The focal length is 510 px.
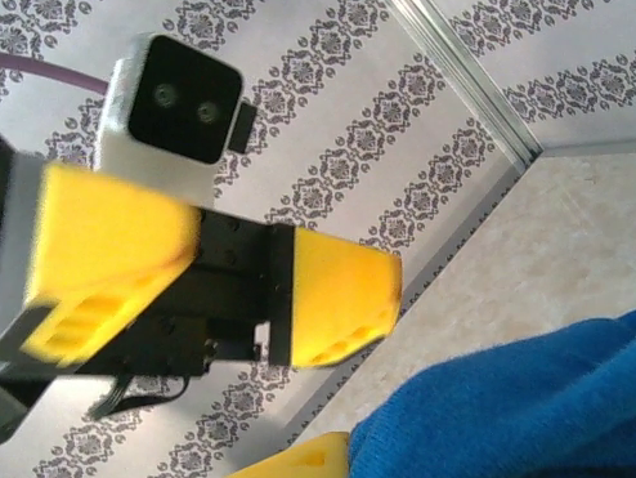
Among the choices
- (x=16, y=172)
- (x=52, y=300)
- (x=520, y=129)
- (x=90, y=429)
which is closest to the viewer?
(x=52, y=300)

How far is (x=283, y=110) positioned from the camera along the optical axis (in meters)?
0.737

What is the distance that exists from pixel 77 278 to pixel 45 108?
2.093 feet

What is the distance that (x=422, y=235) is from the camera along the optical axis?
81.6cm

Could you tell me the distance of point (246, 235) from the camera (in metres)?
0.220

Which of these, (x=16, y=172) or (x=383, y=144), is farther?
(x=383, y=144)

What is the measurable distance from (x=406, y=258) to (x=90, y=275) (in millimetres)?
722

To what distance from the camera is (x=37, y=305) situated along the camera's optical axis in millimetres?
117

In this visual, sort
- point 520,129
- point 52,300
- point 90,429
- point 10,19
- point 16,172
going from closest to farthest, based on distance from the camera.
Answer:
point 52,300, point 16,172, point 10,19, point 90,429, point 520,129

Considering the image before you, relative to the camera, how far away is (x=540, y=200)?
2.219ft

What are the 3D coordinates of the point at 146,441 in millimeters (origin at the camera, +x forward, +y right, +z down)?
(738, -252, 296)

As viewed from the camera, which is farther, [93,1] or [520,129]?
[520,129]

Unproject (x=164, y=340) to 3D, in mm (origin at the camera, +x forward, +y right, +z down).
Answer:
(191, -57, 38)

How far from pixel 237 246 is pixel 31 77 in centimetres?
57.7

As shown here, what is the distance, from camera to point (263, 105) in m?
0.728

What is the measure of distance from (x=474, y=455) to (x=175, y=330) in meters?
0.147

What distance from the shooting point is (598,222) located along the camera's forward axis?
0.556 metres

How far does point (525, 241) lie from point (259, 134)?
392mm

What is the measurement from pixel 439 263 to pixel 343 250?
617 mm

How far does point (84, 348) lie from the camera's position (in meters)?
0.146

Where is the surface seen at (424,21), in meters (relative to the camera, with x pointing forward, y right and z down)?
(0.756, 0.158, -0.321)

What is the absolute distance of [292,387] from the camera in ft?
2.580

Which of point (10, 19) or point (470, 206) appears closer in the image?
point (10, 19)
